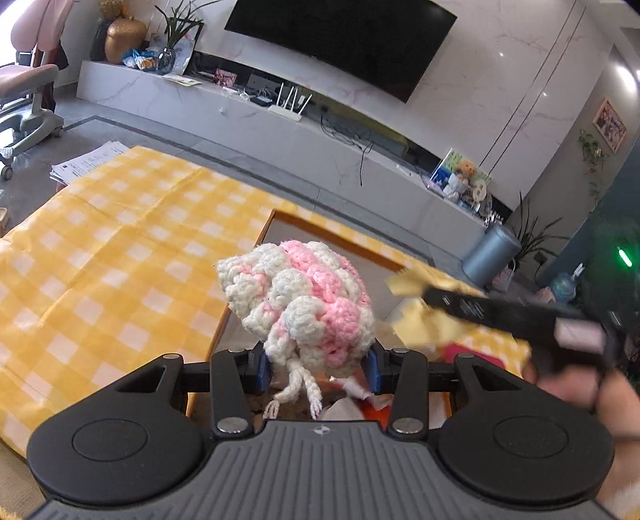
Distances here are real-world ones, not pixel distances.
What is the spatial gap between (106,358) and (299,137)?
151.1cm

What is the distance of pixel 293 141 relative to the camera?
1.521 m

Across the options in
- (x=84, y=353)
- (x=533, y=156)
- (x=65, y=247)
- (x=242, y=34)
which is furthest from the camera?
(x=533, y=156)

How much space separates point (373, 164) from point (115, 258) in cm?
147.2

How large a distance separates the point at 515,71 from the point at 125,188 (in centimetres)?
206.3

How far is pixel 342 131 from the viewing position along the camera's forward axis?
1645mm

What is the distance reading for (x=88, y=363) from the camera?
0.659 ft

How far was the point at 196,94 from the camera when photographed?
1.378 meters

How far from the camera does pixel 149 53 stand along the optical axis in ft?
4.264

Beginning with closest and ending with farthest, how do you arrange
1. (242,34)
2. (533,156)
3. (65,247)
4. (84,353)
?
1. (84,353)
2. (65,247)
3. (242,34)
4. (533,156)

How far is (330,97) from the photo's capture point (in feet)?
5.132

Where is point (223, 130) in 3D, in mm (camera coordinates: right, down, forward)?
(-554, -777, 1504)

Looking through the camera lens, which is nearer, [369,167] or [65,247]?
[65,247]

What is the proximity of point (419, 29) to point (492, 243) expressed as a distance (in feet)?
4.283

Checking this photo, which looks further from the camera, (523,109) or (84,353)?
(523,109)

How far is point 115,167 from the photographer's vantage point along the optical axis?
41.9cm

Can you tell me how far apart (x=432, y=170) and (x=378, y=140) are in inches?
15.93

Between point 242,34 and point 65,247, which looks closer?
point 65,247

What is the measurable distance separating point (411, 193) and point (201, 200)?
140.3 cm

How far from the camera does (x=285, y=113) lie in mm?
1483

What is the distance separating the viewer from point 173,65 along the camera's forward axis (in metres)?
1.369

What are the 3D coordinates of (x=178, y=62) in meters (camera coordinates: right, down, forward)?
(-0.893, -1.286, 1.393)

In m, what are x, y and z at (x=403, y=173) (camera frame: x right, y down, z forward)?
(0.471, -0.543, 1.624)
